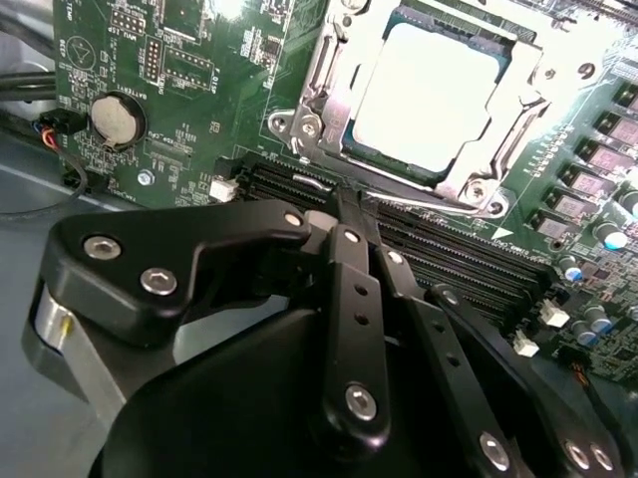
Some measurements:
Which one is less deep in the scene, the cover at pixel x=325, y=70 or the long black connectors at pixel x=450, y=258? the cover
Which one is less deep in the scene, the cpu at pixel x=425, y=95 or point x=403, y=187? the cpu at pixel x=425, y=95
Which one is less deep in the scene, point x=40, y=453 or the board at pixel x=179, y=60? point x=40, y=453
